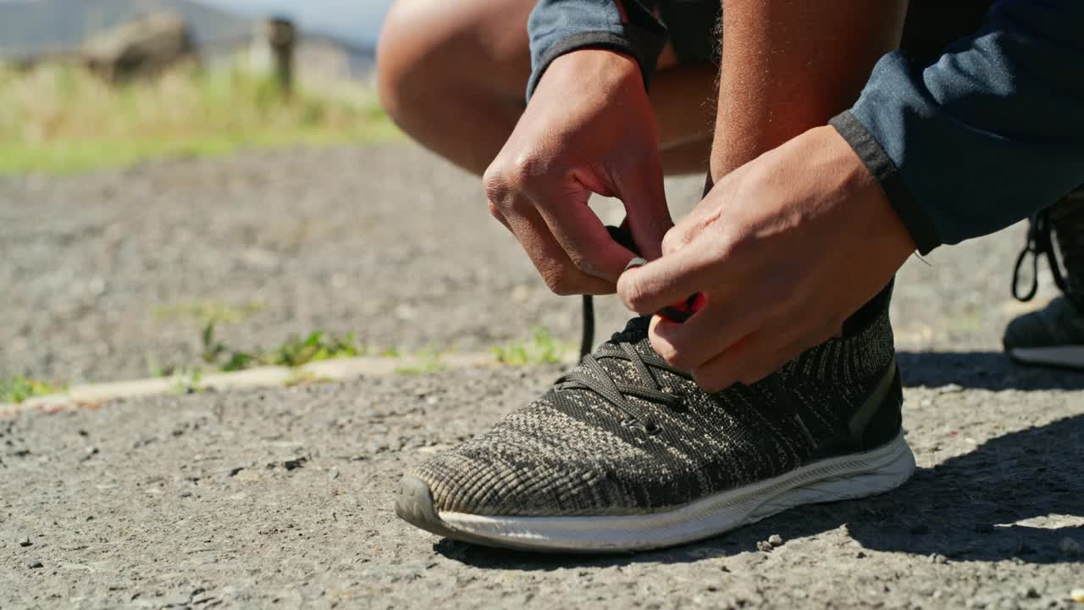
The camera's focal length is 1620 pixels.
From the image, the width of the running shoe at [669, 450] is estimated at 0.121 m.
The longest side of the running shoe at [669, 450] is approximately 0.274 m.
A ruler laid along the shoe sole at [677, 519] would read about 0.266 m.
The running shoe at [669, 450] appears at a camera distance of 0.854 m.
